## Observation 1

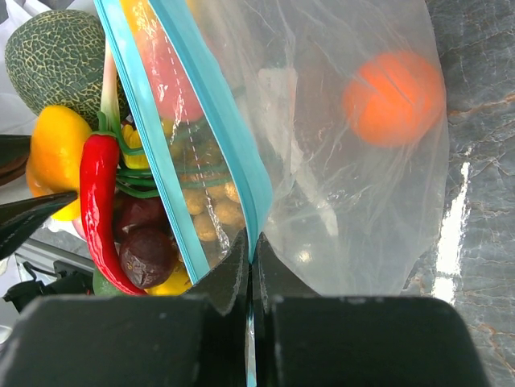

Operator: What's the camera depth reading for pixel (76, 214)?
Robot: The depth is 0.309 m.
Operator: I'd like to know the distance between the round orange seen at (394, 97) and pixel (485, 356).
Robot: The distance is about 0.269 m.
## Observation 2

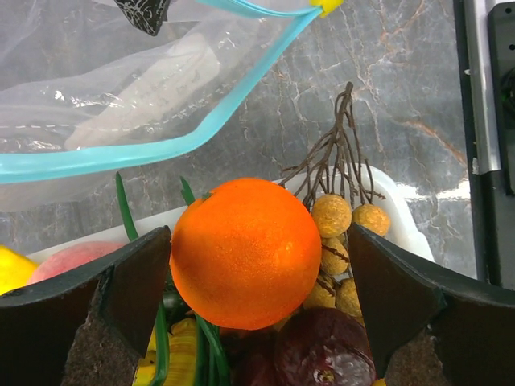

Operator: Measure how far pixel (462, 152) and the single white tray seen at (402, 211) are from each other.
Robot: 0.156 m
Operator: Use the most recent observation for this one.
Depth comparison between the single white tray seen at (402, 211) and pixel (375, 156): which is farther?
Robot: Pixel (375, 156) is more distant.
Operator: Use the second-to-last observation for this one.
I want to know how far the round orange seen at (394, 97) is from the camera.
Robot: The depth is 0.285 m.
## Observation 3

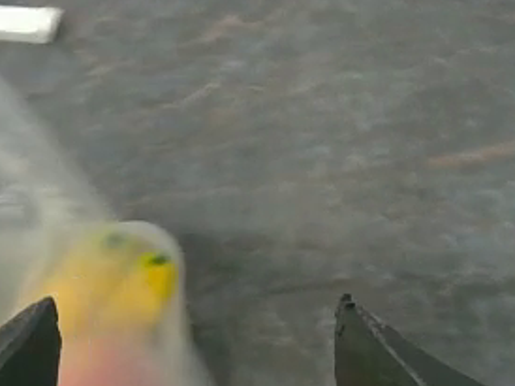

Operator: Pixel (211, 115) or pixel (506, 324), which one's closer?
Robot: That would be pixel (506, 324).
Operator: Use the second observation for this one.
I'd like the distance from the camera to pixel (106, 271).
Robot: 0.091 m from the camera.
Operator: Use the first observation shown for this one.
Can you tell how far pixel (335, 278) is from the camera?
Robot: Around 0.338 m.
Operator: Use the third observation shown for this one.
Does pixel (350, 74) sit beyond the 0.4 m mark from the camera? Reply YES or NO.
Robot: YES.
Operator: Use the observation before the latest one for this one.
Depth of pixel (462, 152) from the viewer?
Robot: Estimated at 0.318 m.
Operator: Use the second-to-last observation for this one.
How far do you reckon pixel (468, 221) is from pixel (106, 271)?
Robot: Approximately 0.333 m.
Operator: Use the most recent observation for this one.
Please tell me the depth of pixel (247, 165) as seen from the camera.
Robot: 0.602 m, roughly.
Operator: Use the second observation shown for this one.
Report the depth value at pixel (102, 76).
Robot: Maybe 0.383 m.
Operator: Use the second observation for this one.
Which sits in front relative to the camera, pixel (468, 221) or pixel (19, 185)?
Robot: It looks like pixel (468, 221) is nearer.
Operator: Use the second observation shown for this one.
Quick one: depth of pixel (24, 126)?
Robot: The camera is 0.373 m from pixel (24, 126).
